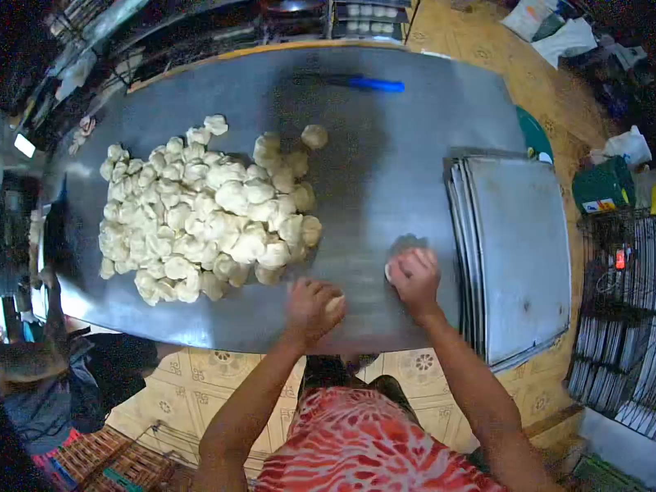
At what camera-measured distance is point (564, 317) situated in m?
0.43

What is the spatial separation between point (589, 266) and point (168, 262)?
2.41m

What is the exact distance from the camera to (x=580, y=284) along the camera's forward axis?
3.771ft

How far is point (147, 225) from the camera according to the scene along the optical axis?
17.21 inches

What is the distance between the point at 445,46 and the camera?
1345 millimetres

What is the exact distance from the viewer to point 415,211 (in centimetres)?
56.0

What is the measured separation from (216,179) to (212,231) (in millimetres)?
101

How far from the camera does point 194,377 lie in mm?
1286

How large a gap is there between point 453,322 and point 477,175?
1.129ft

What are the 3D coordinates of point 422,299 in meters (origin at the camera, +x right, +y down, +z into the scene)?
(0.178, 0.102, 0.446)

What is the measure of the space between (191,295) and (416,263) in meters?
0.47

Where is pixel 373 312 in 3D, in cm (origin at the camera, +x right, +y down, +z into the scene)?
(11.5, 17.1, 62.9)

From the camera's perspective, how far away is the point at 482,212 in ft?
1.41

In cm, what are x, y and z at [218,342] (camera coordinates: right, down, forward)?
(-25.2, 21.5, 49.9)

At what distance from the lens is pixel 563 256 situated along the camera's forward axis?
1.391 feet

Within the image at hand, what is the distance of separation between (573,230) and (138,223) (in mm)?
2443

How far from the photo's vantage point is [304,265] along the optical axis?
1.681ft
